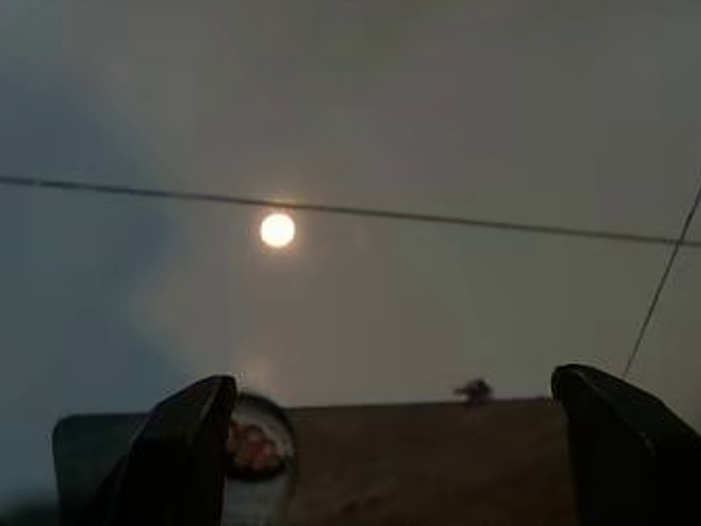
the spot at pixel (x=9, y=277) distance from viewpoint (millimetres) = 645
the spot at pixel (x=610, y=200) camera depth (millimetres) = 707
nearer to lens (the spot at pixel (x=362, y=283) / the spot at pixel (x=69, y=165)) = spot at pixel (x=69, y=165)
